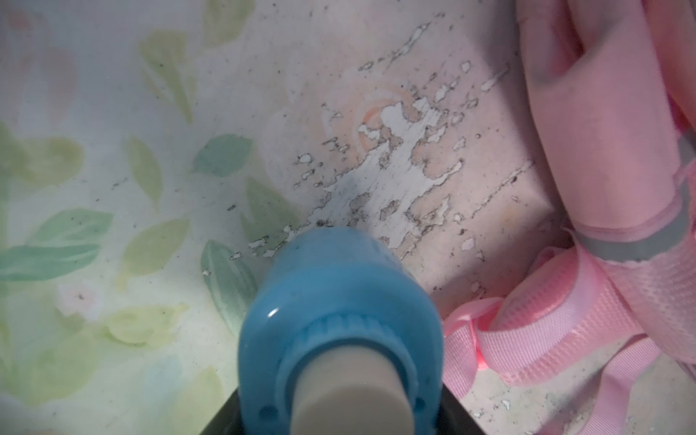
the table print peeling at (407, 169) → the surface at (467, 221) length ... 4.4 cm.
the surface at (200, 84) → the surface at (588, 64) length ... 14.0 cm.
the surface at (382, 230) → the surface at (596, 335) length ... 13.2 cm.
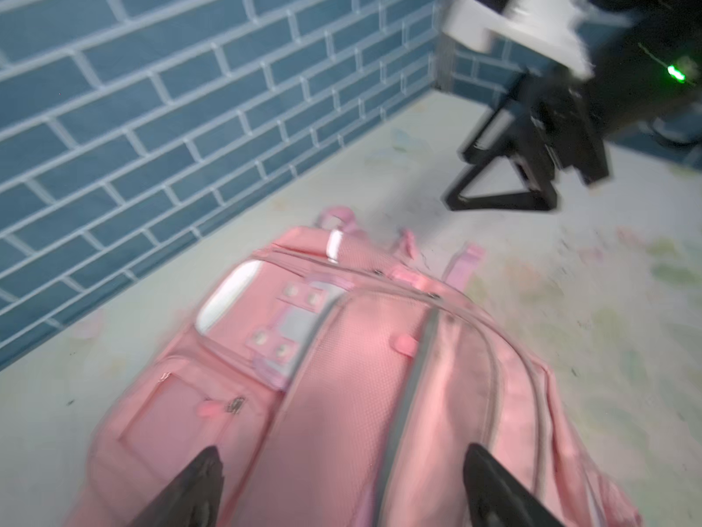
the surface at (274, 291) → the student bag at (339, 365) length ... 12.9 cm.
the surface at (244, 17) → the surface at (253, 236) length ... 28.2 cm.
the surface at (303, 462) → the surface at (536, 283) length ... 33.6 cm.
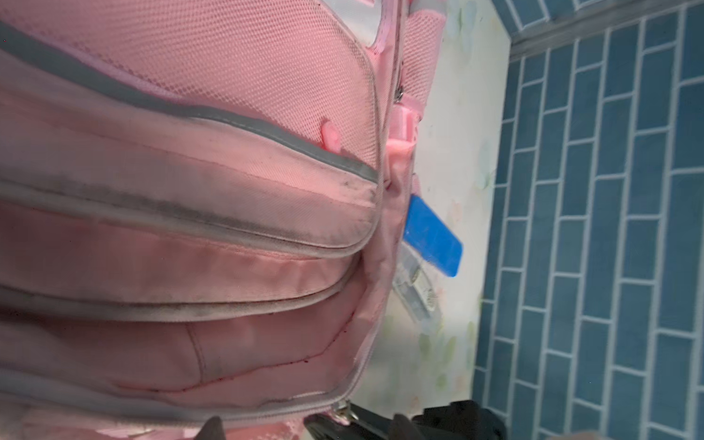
the bag at (158, 86) → the blue pencil case at (434, 233) length ... 35.7 cm.
the surface at (245, 50) → the surface at (327, 400) length ... 16.4 cm.
the surface at (605, 312) → the surface at (574, 341) length ... 6.3 cm.
